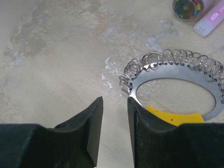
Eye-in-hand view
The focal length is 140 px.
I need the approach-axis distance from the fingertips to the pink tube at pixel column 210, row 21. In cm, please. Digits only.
11.7
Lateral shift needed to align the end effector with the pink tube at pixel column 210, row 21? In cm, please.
14.2 to the right
